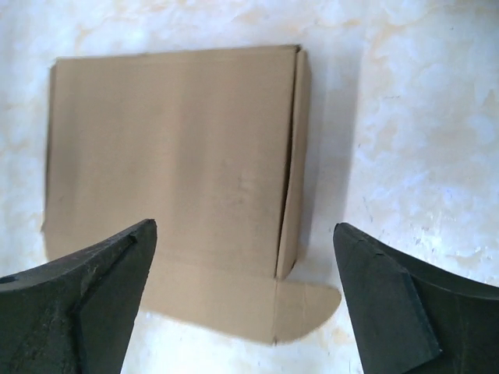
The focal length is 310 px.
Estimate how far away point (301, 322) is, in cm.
23.5
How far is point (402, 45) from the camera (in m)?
0.260
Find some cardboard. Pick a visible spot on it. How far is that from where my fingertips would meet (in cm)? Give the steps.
Where the fingertips would meet: at (241, 230), depth ~ 14.9 cm
Cardboard: at (188, 140), depth ~ 26.1 cm
Forward = object depth - fingertip depth = 26.1 - 14.9 = 11.2 cm
Right of the fingertips ~ -4.9 cm
Down from the fingertips ~ -6.2 cm
Total distance = sqrt(forward**2 + right**2 + down**2) = sqrt(11.2**2 + (-4.9)**2 + (-6.2)**2) = 13.7 cm
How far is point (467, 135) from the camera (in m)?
0.247
